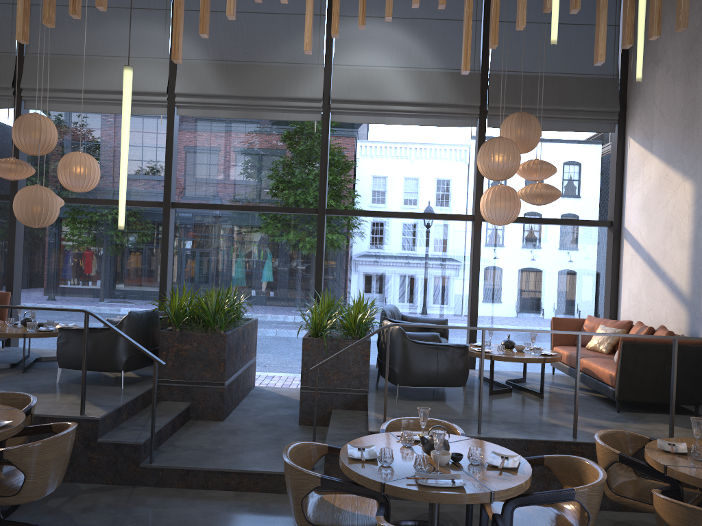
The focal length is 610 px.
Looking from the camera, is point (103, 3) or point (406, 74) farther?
point (406, 74)

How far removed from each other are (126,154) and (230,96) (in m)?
4.51

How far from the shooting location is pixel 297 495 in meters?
3.31

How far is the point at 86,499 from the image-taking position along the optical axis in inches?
180

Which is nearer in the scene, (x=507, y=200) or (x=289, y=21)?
(x=507, y=200)

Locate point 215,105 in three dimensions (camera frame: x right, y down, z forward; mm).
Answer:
(-1798, -2089, 8073)

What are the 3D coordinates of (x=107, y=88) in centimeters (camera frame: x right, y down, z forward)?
(-322, -231, 805)

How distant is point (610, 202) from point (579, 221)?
1.69 ft

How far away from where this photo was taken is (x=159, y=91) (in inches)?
316

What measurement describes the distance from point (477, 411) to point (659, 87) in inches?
175

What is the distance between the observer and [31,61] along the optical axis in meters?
8.14

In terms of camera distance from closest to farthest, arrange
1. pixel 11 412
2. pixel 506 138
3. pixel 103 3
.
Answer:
pixel 11 412 → pixel 103 3 → pixel 506 138

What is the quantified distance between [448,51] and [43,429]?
6.51 m

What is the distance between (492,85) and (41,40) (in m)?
6.05

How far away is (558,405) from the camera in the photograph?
19.8 feet

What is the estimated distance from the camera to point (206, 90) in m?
8.04

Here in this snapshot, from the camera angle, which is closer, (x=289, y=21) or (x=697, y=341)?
(x=697, y=341)

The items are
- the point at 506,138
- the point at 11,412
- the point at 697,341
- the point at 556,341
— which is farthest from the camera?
the point at 556,341

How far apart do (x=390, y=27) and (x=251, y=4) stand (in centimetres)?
188

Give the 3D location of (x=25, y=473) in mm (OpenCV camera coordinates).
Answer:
(-1878, 1215, 3503)

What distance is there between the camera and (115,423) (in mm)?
5217

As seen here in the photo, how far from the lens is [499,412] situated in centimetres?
564

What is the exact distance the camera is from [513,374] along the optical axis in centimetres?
775
